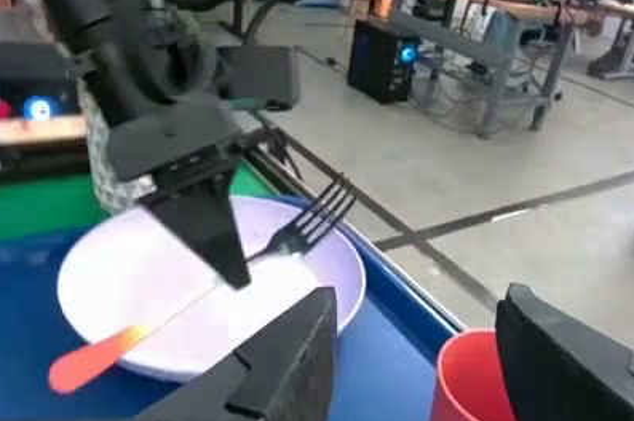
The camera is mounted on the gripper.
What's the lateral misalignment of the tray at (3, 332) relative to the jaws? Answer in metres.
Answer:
0.292 metres to the left.
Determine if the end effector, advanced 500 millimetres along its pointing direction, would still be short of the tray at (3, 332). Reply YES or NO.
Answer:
NO.
